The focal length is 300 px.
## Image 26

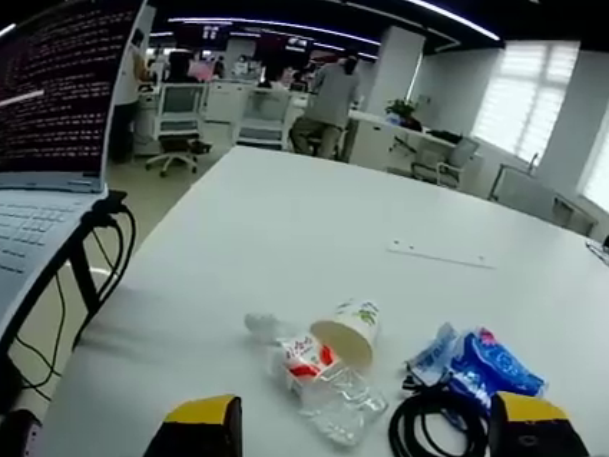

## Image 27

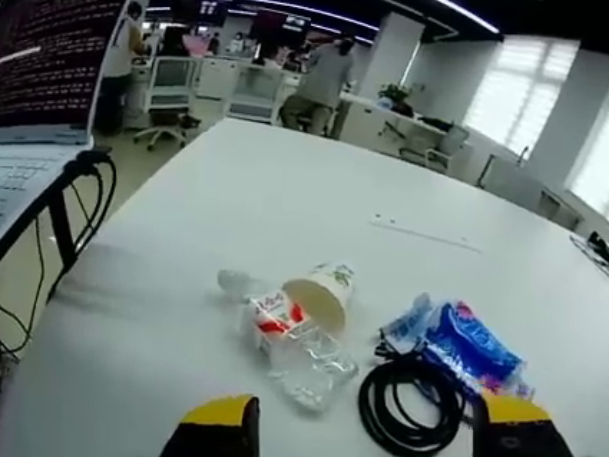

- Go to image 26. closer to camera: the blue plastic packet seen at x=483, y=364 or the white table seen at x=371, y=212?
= blue plastic packet
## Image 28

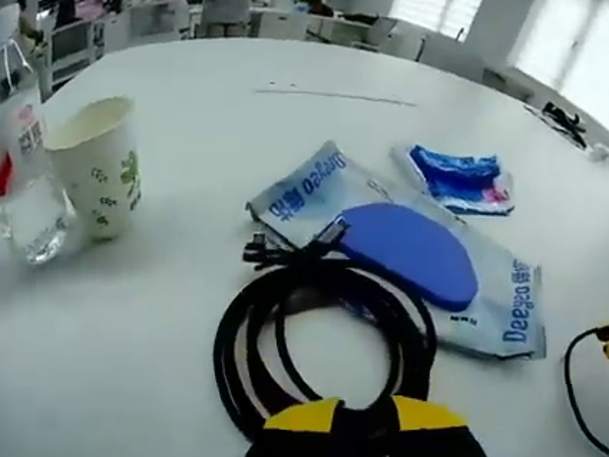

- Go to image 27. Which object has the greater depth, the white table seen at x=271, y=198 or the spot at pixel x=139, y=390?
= white table seen at x=271, y=198
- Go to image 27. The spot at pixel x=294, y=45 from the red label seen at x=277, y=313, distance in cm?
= 339.9
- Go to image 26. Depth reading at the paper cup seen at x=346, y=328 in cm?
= 29.3
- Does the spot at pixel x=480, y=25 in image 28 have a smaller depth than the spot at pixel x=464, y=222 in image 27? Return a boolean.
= false
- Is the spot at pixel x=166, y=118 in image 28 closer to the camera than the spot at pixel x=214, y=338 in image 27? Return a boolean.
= false
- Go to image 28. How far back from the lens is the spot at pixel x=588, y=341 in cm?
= 16.3
